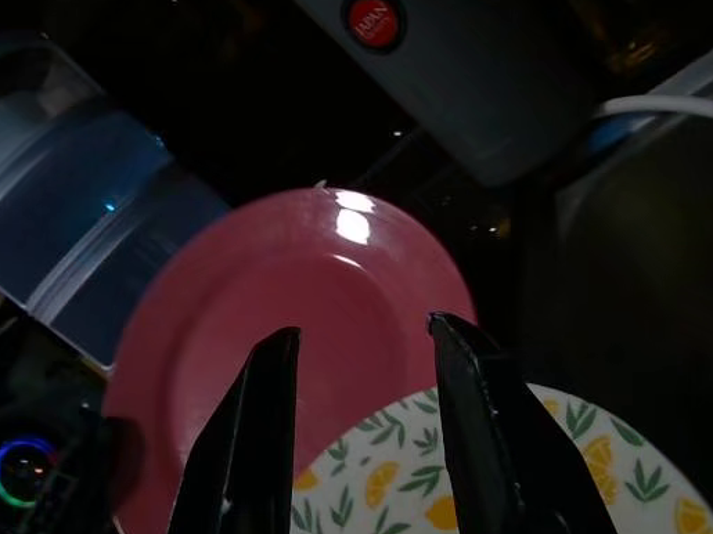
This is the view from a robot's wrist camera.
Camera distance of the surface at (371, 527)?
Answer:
189 mm
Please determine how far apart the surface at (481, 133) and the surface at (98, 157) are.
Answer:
363 mm
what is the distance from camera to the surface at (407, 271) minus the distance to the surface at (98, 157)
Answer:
-255 mm
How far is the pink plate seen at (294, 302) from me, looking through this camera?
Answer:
314 mm
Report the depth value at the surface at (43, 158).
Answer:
499 mm
